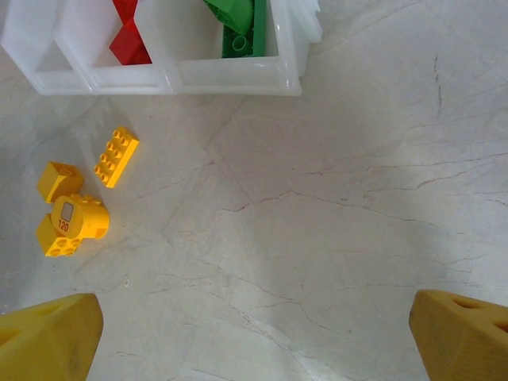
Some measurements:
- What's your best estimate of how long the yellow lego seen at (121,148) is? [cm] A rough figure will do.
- about 6cm
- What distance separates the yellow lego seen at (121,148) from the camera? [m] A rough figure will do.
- about 0.34m
